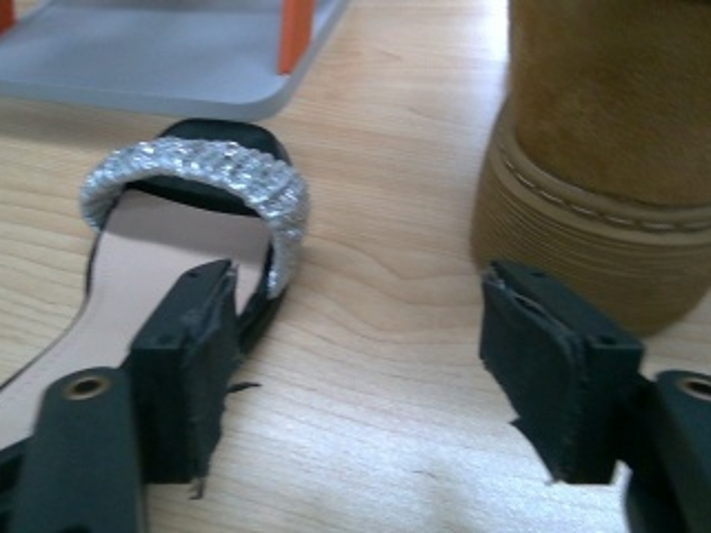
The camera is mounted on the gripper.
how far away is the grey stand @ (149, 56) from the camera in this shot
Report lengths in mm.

298

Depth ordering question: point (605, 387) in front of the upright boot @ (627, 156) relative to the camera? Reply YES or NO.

YES.

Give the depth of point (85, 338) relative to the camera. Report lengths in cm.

15.3

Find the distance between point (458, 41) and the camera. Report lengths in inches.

11.8

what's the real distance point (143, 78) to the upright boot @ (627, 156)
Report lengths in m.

0.262

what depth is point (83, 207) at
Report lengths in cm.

19.2

